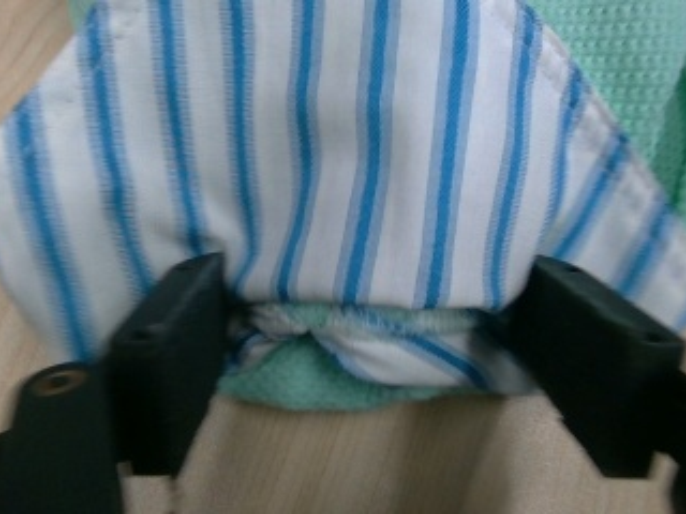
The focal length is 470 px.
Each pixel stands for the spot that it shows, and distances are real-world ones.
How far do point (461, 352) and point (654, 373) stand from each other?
3.3 cm

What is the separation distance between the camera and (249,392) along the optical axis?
95 millimetres

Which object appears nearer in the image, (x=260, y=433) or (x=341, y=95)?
(x=341, y=95)

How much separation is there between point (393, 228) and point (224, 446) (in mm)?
63

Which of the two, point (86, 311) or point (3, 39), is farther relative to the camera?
point (3, 39)

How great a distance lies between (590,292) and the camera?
7.6cm

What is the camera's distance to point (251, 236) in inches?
3.46

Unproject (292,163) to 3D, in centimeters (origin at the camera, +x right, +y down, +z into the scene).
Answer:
(-0.9, -1.7, 8.4)

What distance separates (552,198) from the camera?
86mm

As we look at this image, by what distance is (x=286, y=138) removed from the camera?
0.271ft

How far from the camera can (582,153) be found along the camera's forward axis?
8.7 centimetres

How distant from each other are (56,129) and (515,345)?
9.5 cm

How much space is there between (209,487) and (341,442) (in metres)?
0.031

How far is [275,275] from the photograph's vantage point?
0.088 metres

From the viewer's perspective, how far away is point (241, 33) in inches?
3.10

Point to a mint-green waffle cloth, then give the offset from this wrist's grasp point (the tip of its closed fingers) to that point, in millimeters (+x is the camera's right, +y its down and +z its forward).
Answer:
(663, 86), offset (65, -45, -7)

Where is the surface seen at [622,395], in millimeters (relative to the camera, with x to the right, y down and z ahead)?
(39, 19, 66)

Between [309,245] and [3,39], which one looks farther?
[3,39]
